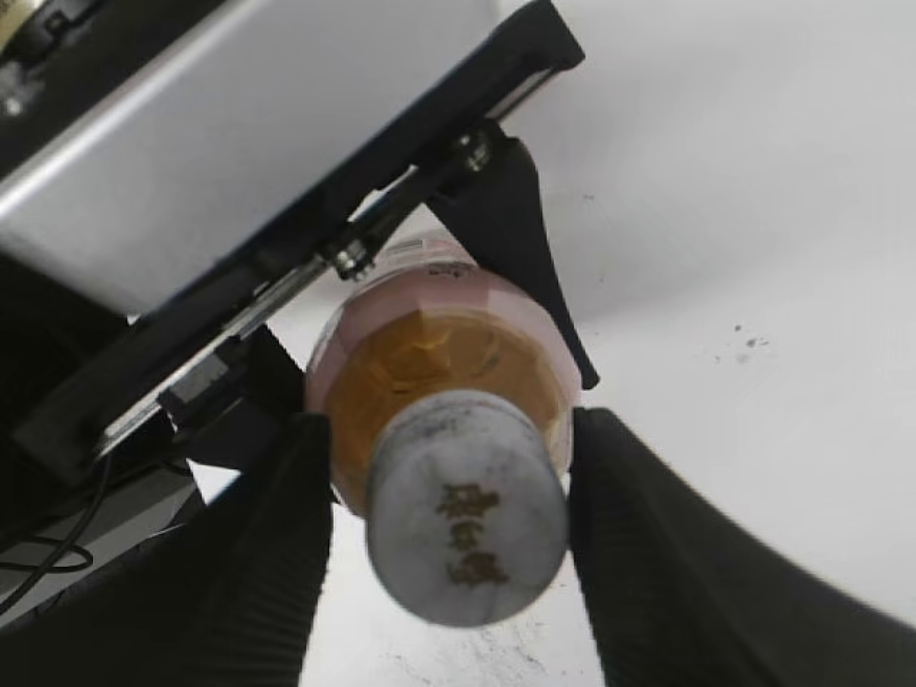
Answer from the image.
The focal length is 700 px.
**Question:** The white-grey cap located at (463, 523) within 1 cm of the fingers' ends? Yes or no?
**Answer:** No

